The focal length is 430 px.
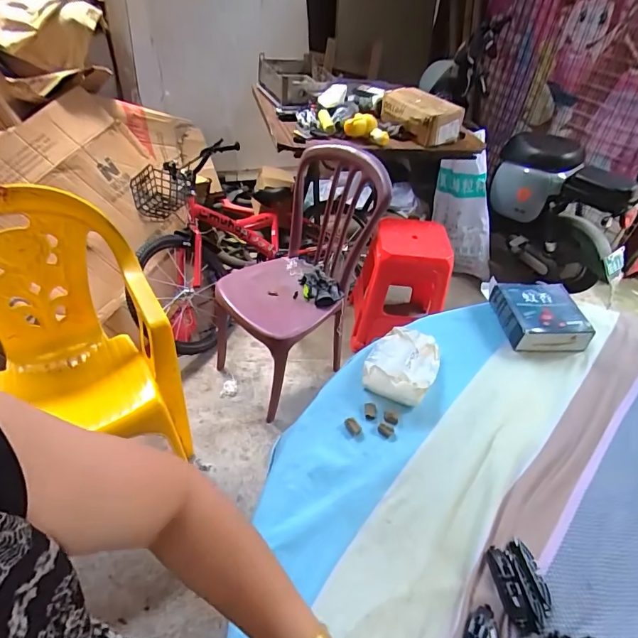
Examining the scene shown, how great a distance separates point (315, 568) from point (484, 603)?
0.195 metres

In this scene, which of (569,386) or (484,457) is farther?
(569,386)

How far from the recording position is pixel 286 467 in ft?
1.954

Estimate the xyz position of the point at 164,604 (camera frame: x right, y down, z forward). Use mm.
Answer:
(-425, 785, 1173)

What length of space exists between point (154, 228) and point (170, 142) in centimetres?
86.4

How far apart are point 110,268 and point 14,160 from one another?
1.877 ft

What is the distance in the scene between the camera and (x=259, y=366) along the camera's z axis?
1891 mm

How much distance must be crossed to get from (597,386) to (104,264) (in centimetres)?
172.4

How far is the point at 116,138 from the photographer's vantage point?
1977 mm

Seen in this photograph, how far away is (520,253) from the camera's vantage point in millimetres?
2503

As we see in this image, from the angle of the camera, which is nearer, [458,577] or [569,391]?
[458,577]

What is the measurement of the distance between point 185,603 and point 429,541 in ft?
3.144

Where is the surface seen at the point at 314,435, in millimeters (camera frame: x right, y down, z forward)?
(-7, 173, 636)

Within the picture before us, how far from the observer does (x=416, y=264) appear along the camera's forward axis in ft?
5.709

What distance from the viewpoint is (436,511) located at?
22.14 inches

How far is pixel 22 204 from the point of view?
46.49 inches

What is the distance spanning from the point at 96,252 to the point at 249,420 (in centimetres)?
92.5

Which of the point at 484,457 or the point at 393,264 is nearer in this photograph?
the point at 484,457

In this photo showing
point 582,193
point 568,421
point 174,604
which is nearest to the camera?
point 568,421

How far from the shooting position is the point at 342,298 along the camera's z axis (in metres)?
1.525

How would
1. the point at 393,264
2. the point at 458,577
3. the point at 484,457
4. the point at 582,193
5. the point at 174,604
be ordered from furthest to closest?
1. the point at 582,193
2. the point at 393,264
3. the point at 174,604
4. the point at 484,457
5. the point at 458,577

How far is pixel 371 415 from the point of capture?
66.3 cm

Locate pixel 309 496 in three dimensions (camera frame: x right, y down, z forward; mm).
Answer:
(-13, 237, 567)
